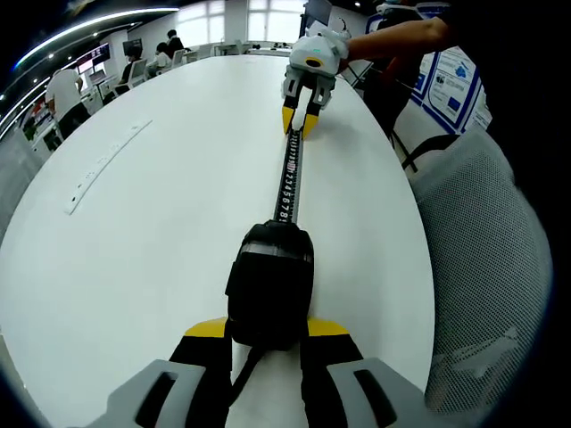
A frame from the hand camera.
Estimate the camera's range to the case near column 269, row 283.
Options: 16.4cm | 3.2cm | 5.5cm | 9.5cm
9.5cm
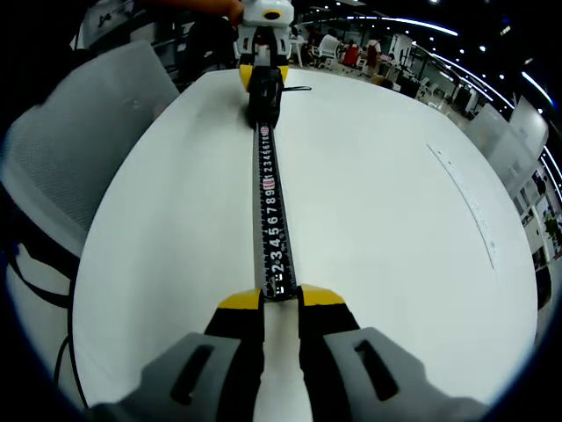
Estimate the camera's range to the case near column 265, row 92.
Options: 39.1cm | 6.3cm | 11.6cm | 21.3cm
21.3cm
